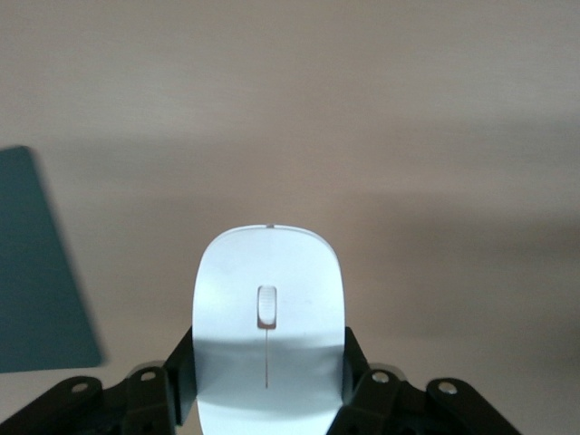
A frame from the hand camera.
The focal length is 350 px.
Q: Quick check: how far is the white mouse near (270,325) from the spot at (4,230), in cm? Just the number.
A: 29.5
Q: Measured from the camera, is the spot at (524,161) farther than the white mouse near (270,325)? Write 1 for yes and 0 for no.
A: 1
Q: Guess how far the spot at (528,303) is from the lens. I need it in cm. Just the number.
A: 25.9
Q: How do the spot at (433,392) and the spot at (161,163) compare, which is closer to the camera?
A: spot at (433,392)
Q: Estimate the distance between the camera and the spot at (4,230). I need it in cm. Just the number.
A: 30.2
